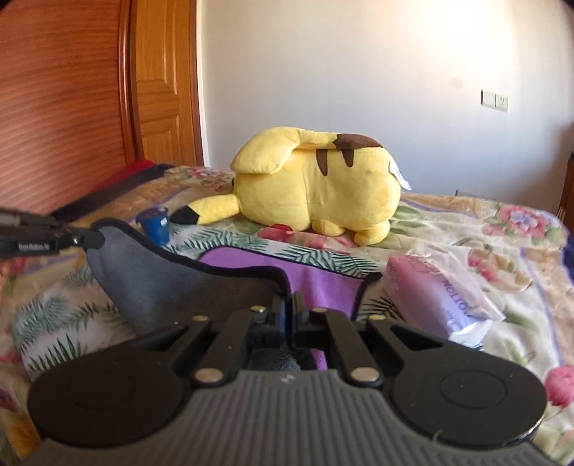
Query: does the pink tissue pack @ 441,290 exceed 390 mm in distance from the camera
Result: Nope.
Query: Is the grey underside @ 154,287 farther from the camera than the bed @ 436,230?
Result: Nope.
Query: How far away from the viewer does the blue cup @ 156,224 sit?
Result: 462 mm.
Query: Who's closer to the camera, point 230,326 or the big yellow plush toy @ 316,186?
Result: Point 230,326.
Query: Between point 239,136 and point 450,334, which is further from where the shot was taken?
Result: Point 239,136.
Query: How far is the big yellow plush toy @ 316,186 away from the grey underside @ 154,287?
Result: 413 mm.
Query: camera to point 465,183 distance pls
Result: 1238 mm.
